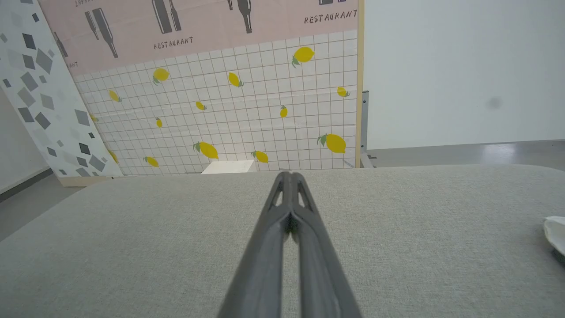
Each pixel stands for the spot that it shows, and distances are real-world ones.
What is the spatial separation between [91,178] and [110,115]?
0.51 m

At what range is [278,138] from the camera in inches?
36.77

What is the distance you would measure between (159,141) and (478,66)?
1.44 meters

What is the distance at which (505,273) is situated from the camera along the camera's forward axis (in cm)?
19.6

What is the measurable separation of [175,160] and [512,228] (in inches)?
46.43

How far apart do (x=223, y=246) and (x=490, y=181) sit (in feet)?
1.37

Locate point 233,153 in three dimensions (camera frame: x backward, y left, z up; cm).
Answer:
(-101.5, 22.8, 2.1)

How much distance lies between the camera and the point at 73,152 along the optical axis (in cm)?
118.6

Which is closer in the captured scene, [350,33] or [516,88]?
[350,33]

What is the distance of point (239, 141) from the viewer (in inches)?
38.56

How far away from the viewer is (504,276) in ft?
0.64

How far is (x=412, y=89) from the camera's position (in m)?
0.92

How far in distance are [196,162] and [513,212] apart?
109.0 centimetres

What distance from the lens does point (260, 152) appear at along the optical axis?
0.98m

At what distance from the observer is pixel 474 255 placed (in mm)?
217

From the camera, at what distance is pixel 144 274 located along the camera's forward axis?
0.830ft

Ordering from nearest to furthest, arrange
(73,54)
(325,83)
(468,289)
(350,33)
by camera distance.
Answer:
1. (468,289)
2. (350,33)
3. (325,83)
4. (73,54)

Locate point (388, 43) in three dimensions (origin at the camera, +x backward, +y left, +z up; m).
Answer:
(-0.858, -0.429, 0.464)

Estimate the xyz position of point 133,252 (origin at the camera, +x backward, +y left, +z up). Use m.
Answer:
(-0.289, 0.202, -0.128)

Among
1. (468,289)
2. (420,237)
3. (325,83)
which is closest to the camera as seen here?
(468,289)

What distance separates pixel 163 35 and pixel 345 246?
0.96 m

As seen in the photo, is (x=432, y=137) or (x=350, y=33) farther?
(x=432, y=137)

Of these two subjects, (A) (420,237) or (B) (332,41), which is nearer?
(A) (420,237)
